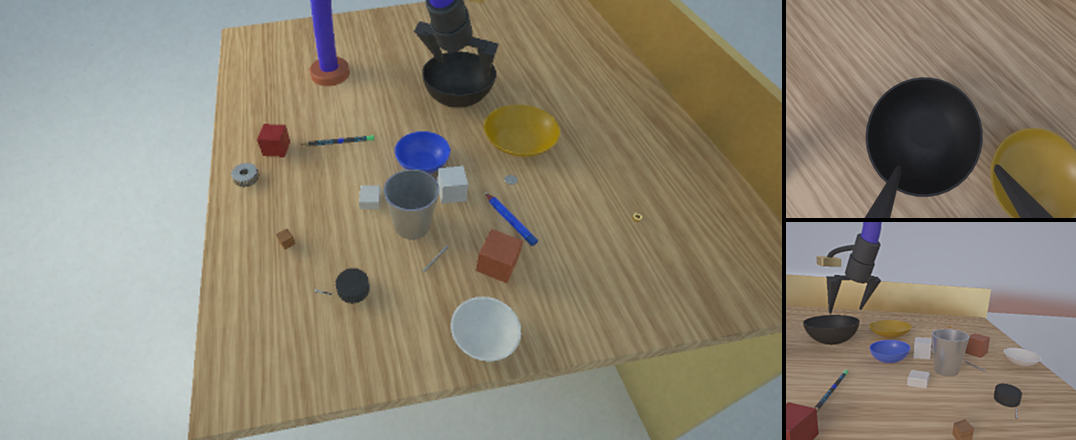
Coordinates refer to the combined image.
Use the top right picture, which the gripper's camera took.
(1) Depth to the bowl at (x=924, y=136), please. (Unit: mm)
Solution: 205
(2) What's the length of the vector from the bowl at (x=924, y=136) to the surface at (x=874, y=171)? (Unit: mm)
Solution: 107
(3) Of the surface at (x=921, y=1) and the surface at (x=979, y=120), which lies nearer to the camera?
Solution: surface at (x=979, y=120)
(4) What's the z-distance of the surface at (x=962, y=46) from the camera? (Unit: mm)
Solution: 230
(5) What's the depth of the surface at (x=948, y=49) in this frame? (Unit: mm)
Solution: 229
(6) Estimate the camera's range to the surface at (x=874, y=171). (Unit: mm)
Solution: 202
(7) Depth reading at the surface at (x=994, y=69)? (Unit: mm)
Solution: 225
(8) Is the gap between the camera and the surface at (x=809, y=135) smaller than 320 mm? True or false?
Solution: true
